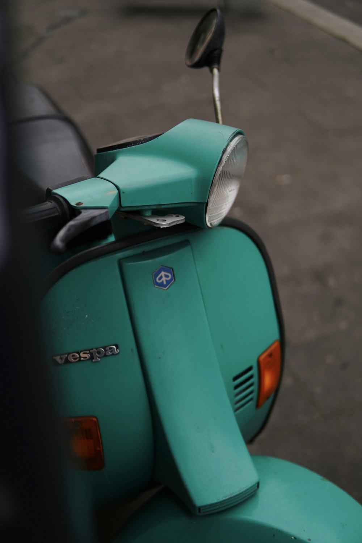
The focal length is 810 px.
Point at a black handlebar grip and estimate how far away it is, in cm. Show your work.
Location: (46, 214)
Edge pixels: (20, 220), (69, 209)
Size in pixels = √((69 − 20)² + (220 − 209)²) = 50 px
True size ≈ 6.8 cm
Depth = focal length × true size / size in pixels = 810 × 6.8 / 50 = 110.2 cm
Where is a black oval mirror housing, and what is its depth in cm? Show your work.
Location: (206, 42)
Edge pixels: (197, 67), (217, 9)
Size in pixels = √((217 − 197)² + (67 − 9)²) = 61 px
True size ≈ 11.2 cm
Depth = focal length × true size / size in pixels = 810 × 11.2 / 61 = 148.7 cm
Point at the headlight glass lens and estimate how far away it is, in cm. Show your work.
Location: (227, 181)
Edge pixels: (210, 226), (242, 135)
Size in pixels = √((242 − 210)² + (226 − 135)²) = 96 px
True size ≈ 15.4 cm
Depth = focal length × true size / size in pixels = 810 × 15.4 / 96 = 129.9 cm
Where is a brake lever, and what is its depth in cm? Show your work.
Location: (78, 227)
Edge pixels: (50, 247), (106, 207)
Size in pixels = √((106 − 50)² + (247 − 207)²) = 69 px
True size ≈ 9.0 cm
Depth = focal length × true size / size in pixels = 810 × 9.0 / 69 = 105.7 cm
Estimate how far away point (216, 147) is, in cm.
123.2
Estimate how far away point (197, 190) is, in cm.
124.6
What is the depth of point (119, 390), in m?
1.318
